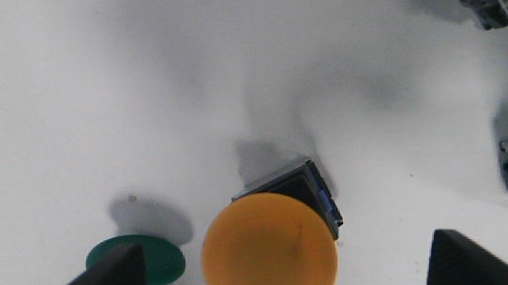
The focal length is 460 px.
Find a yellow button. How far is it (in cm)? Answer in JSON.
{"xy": [269, 256], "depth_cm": 12.9}
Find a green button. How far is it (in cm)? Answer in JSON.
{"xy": [163, 256], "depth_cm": 19.2}
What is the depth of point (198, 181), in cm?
21.2
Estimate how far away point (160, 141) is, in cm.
21.1
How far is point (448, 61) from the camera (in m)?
0.194
